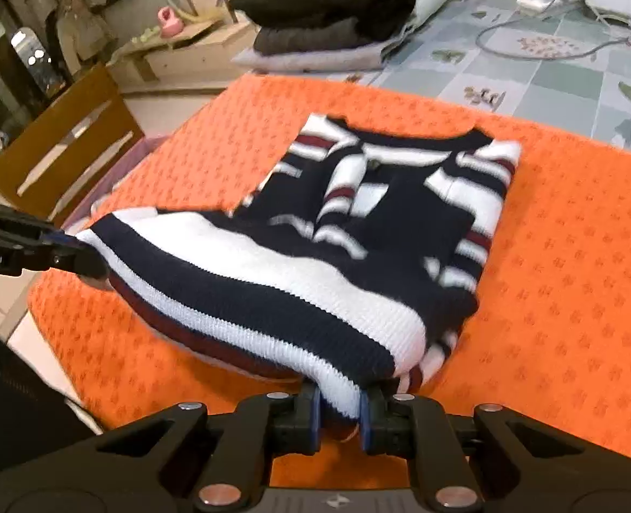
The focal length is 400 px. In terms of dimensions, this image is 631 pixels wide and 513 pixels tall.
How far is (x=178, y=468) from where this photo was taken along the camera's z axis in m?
0.065

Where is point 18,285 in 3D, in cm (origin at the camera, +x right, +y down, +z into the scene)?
(-175.2, 13.8, 189.8)

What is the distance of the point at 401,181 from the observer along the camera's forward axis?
356 mm

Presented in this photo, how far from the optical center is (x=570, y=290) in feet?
0.857

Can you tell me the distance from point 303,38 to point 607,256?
0.534 m

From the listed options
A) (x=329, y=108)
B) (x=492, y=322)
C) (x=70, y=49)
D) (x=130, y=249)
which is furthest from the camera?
(x=70, y=49)

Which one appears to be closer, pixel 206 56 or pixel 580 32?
pixel 580 32

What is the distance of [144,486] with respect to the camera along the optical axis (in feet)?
0.175

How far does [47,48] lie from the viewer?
3772 mm

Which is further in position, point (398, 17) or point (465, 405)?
point (398, 17)

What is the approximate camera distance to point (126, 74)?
3560 millimetres

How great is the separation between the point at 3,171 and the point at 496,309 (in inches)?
41.22

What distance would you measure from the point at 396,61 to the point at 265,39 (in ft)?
0.746

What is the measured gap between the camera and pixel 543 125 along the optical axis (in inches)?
15.23

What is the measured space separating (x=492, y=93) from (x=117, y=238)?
1.490ft

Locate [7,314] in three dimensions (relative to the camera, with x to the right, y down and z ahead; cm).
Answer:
(-177.5, 29.1, 180.6)

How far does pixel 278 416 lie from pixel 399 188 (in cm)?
28.6

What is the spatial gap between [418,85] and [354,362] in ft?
1.579

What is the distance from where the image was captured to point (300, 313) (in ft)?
0.458

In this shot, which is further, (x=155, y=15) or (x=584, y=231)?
(x=155, y=15)

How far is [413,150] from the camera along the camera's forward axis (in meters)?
0.394

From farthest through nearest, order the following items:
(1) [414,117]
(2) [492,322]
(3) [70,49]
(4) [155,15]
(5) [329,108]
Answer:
(3) [70,49], (4) [155,15], (5) [329,108], (1) [414,117], (2) [492,322]

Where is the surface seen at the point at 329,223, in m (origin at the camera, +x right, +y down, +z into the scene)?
(0.011, -0.028, 0.340)
